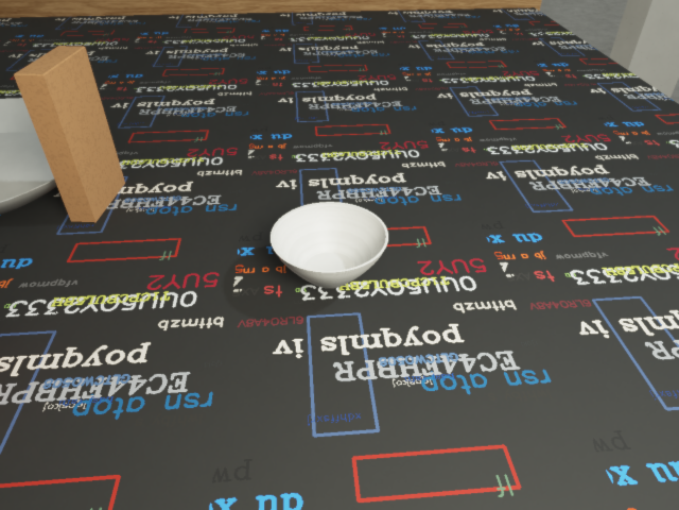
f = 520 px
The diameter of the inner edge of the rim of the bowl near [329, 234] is 8 centimeters.
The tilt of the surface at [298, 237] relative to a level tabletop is 55 degrees.
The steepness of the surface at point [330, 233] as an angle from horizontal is 53 degrees.
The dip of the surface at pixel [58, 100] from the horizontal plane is 89 degrees.
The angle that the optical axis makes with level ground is 39 degrees.
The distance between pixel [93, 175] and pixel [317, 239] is 20 centimeters.
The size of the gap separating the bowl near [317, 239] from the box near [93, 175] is 17 centimeters.
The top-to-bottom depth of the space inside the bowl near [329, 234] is 3 centimeters.
